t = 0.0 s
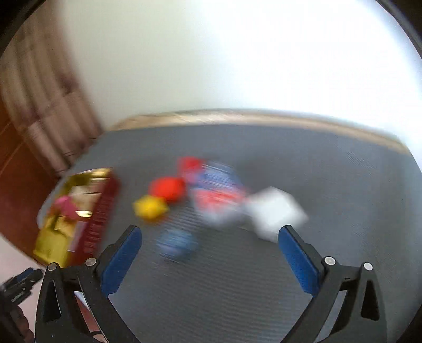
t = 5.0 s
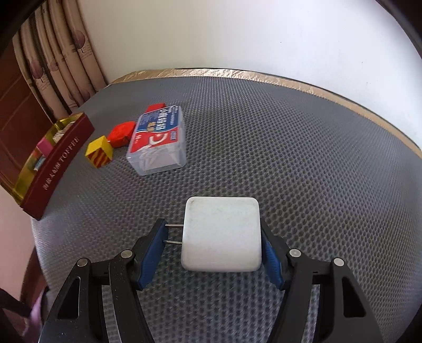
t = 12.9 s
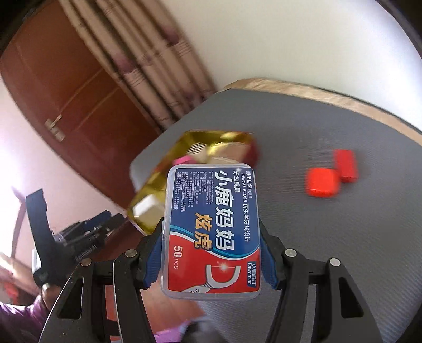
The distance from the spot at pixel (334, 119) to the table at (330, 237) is 27.0cm.
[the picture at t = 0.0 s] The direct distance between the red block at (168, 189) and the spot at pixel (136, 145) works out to 26.7cm.
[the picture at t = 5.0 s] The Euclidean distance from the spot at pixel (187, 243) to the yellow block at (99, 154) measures 19.0cm.
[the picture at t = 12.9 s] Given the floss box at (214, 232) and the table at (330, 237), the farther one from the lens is the table.
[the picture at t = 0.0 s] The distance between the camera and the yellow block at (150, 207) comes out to 24.9cm.
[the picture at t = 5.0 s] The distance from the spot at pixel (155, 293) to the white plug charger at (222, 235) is 7.4cm.
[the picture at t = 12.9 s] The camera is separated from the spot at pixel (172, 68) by 73.4cm.
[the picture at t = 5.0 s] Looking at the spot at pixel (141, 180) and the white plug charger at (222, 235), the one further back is the spot at pixel (141, 180).
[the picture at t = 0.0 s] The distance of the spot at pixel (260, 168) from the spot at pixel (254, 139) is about 9.0cm.
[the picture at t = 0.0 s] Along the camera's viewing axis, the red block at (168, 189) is 27.2cm out.
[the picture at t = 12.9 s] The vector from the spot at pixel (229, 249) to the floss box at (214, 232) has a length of 1.4cm.
